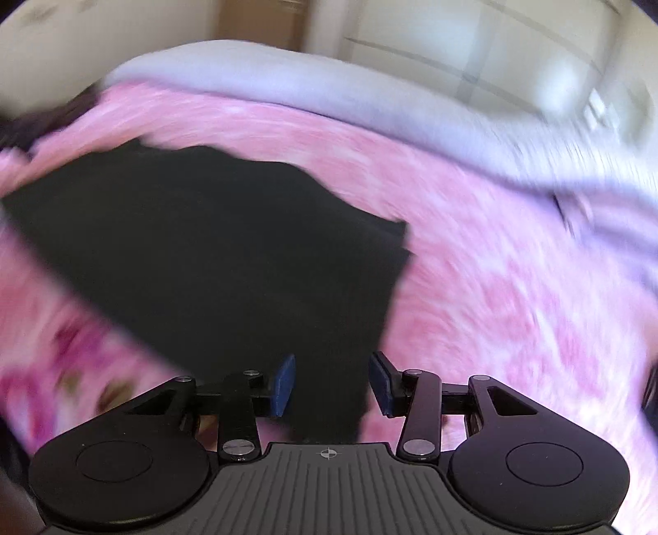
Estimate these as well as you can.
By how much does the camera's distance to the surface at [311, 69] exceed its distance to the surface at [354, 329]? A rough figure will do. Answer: 38 centimetres.
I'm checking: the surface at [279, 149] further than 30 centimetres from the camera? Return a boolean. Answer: True
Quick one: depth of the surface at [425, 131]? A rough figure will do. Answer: 61 centimetres.
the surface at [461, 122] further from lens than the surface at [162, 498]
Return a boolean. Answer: True
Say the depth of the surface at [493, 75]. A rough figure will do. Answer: 134 centimetres.
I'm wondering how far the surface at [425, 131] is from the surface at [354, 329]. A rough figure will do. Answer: 57 centimetres.
